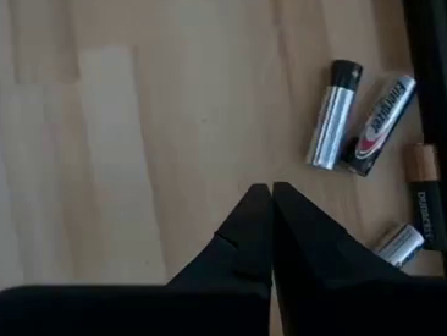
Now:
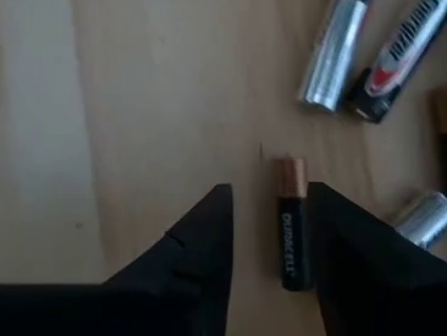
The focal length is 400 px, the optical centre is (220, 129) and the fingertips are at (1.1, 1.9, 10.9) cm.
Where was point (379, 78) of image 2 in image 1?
[364, 146]
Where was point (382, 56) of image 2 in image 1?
[367, 129]
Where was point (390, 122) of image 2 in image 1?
[373, 176]
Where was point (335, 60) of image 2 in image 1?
[332, 134]
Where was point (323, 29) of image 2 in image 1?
[323, 111]
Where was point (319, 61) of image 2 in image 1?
[321, 135]
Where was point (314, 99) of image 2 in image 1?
[318, 162]
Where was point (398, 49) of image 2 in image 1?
[378, 123]
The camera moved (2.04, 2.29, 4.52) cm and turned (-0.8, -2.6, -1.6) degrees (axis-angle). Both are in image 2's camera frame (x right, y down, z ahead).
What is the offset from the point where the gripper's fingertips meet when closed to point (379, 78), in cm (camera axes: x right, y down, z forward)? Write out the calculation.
Same point in image 1: (364, 146)
Lens distortion: small
With the camera's turn undone = (364, 146) rotated by (0.8, 2.6, 1.6) degrees = (384, 145)
Shift in y = 145 - 78 = 67 px
Pixels from centre = 145 - 129 = 16 px
Depth = (focal length × move down - pixels from centre × move ahead) / shift = (400 × 2.29 - 16 × 4.52) / 67 = (916 - 72.32) / 67 = 843.68 / 67 = 12.6 cm
Right of the camera = (x - centre x) × depth / focal length = (379 - 220) × 12.6 / 400 = 5.0 cm
Down from the camera = (y - centre y) × depth / focal length = (78 - 129) × 12.6 / 400 = -1.6 cm
From the fingertips = (right, down, depth) - fingertips = (5.0, -1.6, 12.6) - (1.1, 1.9, 10.9) = (3.9, -3.5, 1.7) cm
Would the fingertips close on that exact spot? no
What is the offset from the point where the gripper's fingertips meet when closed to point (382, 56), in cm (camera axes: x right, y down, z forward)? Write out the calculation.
Same point in image 1: (367, 129)
Lens distortion: small
With the camera's turn undone = (367, 129) rotated by (0.8, 2.6, 1.6) degrees = (388, 128)
Shift in y = 128 - 56 = 72 px
Pixels from centre = 128 - 129 = -1 px
Depth = (focal length × move down - pixels from centre × move ahead) / shift = (400 × 2.29 - (-1) × 4.52) / 72 = (916 - (-4.52)) / 72 = 920.52 / 72 = 12.8 cm
Right of the camera = (x - centre x) × depth / focal length = (382 - 220) × 12.8 / 400 = 5.2 cm
Down from the camera = (y - centre y) × depth / focal length = (56 - 129) × 12.8 / 400 = -2.3 cm
From the fingertips = (right, down, depth) - fingertips = (5.2, -2.3, 12.8) - (1.1, 1.9, 10.9) = (4.1, -4.2, 1.9) cm
Would the fingertips close on that exact spot? no
